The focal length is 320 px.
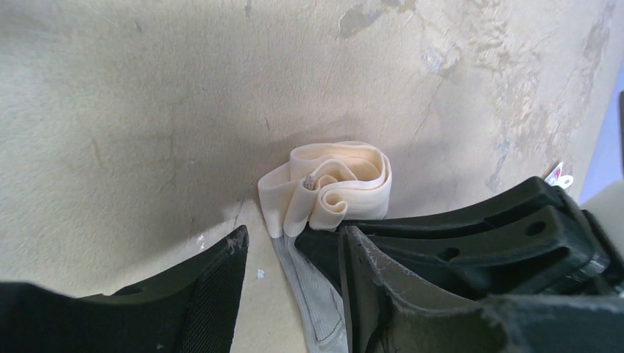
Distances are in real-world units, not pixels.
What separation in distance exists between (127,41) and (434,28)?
0.186 m

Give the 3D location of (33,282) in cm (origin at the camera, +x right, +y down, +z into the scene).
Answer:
(-10.7, 3.9, 11.8)

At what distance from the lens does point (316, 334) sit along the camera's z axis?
0.217 m

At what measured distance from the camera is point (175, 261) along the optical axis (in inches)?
5.87

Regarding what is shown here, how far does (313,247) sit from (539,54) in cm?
31.7

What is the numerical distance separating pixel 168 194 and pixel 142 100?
41mm

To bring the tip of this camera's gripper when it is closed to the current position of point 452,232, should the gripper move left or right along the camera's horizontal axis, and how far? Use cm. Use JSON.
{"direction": "right", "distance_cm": 7.2}

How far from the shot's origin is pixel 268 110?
6.18 inches

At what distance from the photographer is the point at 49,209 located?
11.5cm

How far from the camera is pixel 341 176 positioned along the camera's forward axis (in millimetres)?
163

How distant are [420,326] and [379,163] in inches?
4.97

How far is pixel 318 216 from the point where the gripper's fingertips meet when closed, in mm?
15

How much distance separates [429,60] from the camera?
219 mm

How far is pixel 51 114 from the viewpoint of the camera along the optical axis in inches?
4.27

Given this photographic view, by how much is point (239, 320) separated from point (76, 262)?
9.0cm

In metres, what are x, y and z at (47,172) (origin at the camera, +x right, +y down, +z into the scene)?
(-0.096, -0.003, 0.112)

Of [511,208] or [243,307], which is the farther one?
[243,307]

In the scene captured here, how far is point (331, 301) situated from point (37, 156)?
179 mm

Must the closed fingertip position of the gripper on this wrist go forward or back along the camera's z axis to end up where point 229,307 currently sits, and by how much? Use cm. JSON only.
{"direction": "back", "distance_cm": 4.6}

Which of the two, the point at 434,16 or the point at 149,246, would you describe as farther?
the point at 434,16

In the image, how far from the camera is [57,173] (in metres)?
0.114

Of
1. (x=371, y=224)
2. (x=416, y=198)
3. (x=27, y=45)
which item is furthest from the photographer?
(x=416, y=198)

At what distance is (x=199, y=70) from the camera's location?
0.436 feet

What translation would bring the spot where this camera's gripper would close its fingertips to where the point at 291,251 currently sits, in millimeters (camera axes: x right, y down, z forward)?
(-7, 18, 38)

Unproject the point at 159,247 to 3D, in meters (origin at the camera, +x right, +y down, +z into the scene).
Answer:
(-0.072, 0.031, 0.143)

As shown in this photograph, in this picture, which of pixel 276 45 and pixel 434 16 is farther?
pixel 434 16

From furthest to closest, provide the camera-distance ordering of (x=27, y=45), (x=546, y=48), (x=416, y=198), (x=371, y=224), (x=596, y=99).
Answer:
(x=596, y=99) → (x=546, y=48) → (x=416, y=198) → (x=371, y=224) → (x=27, y=45)
